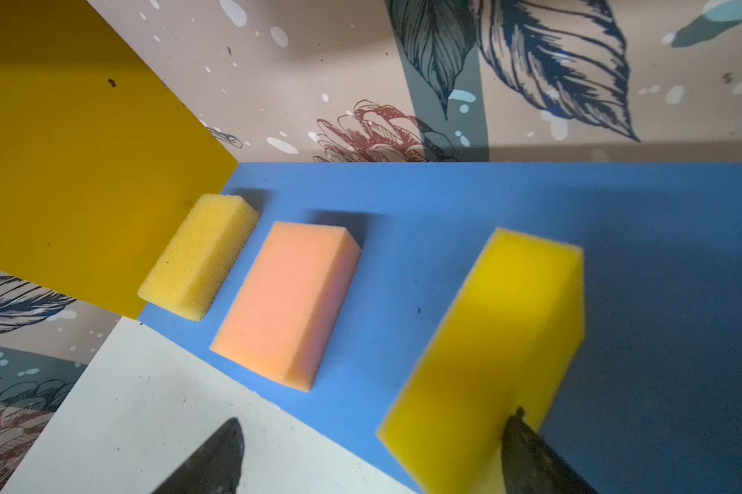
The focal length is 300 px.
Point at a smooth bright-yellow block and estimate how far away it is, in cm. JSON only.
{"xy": [495, 358], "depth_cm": 9.8}
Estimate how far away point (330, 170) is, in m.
0.292
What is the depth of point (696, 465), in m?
0.114
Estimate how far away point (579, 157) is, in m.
0.331
